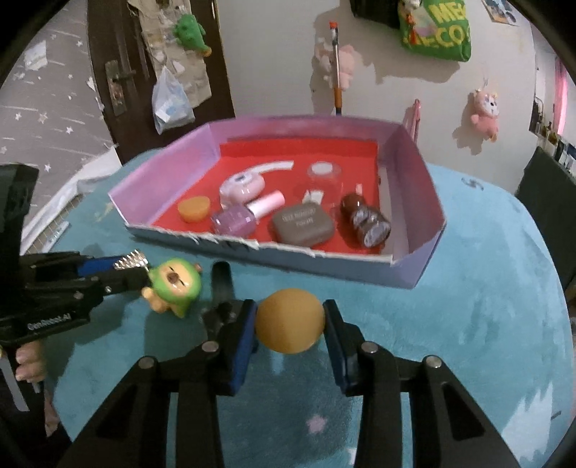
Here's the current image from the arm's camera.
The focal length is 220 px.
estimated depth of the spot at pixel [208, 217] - 233 millimetres
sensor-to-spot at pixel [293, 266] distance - 166 millimetres
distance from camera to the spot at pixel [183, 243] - 186 millimetres
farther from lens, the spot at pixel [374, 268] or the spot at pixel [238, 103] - The spot at pixel [238, 103]
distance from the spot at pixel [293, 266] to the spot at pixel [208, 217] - 125 millimetres
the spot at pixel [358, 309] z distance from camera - 147 millimetres
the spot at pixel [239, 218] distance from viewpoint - 195 millimetres
